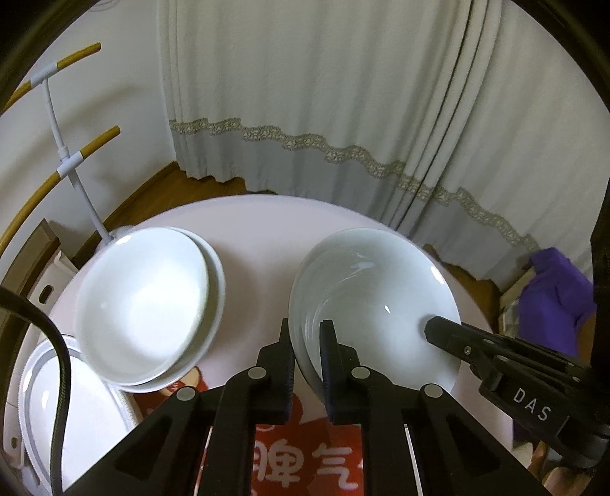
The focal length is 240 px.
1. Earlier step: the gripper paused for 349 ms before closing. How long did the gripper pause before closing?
349 ms
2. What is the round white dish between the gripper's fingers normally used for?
Holding food
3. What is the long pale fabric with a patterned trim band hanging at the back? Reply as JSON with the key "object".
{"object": "curtain"}
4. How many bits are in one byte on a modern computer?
Eight bits
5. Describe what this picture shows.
A black robot gripper is at a white bowl on a round pale table, with more white dishes to the left and a light curtain behind.
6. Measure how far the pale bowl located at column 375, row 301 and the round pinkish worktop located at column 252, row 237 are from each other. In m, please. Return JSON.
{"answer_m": 0.168}
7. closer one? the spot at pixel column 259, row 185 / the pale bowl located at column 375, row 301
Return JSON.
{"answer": "pale bowl located at column 375, row 301"}
